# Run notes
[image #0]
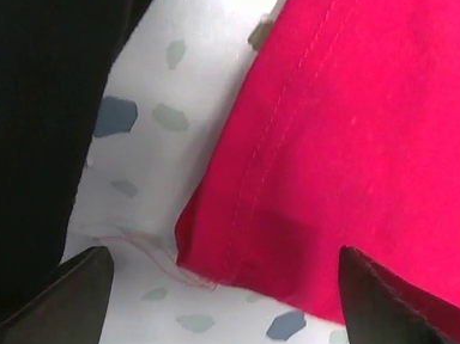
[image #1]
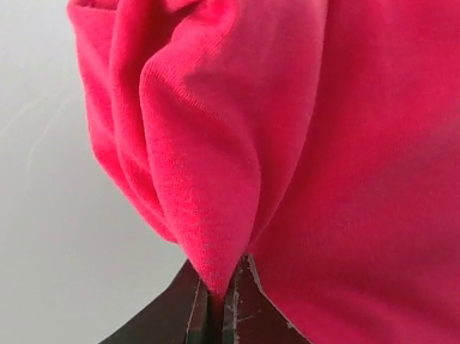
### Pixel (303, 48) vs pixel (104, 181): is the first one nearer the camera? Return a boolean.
true

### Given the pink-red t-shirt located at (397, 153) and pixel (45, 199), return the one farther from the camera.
pixel (45, 199)

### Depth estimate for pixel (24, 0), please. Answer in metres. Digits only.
0.397

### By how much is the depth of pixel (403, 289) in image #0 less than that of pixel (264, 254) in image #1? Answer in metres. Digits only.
0.039

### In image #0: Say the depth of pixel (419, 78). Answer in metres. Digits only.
0.151

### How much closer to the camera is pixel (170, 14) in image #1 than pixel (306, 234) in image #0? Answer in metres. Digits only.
0.053

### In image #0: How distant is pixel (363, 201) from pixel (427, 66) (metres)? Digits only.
0.049

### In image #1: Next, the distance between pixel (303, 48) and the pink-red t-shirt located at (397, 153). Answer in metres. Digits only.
0.051

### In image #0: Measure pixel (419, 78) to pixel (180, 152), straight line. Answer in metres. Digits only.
0.082

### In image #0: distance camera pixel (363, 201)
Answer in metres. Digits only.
0.161

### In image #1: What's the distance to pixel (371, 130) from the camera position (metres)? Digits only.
0.149

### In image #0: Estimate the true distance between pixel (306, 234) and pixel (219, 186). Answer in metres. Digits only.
0.037

